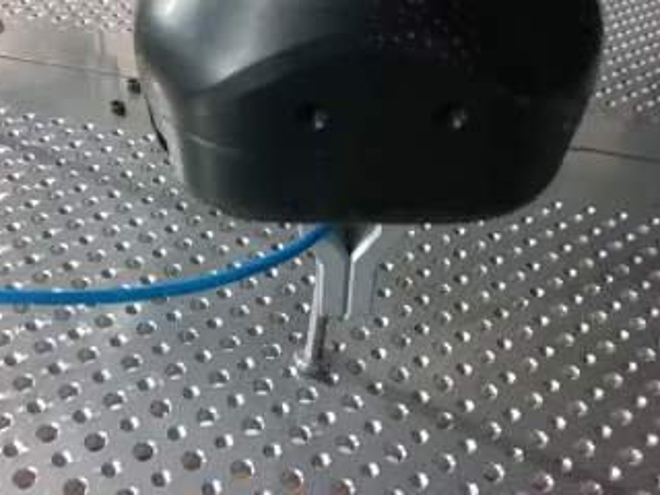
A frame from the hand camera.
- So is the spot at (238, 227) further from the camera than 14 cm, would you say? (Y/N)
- Y
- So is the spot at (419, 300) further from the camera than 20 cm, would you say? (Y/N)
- Y
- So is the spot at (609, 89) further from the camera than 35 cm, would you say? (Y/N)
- Y
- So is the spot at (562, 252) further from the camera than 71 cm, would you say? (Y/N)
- N
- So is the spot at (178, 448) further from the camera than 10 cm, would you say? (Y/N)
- Y
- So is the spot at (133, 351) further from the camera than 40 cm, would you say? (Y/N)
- N
